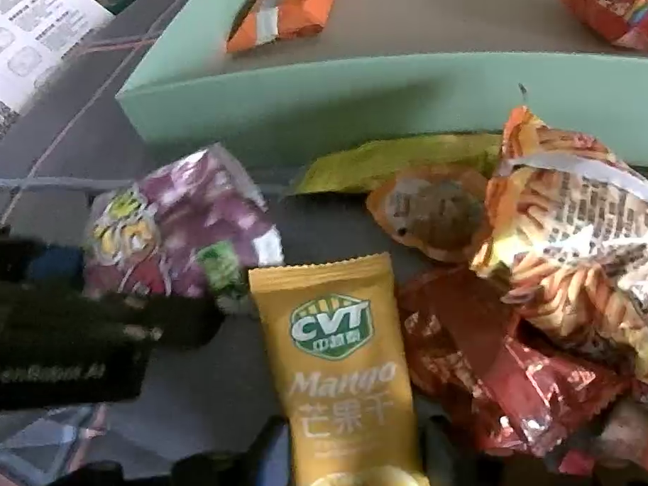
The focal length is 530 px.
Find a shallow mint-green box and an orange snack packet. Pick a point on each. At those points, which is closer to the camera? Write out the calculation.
Shallow mint-green box: at (446, 15), depth: about 29.0 cm
Orange snack packet: at (431, 210), depth: about 19.4 cm
Compare the depths: 19.4 < 29.0
Closer to the camera: orange snack packet
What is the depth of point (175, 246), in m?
0.195
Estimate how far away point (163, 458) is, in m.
0.182
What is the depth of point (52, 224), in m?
0.273
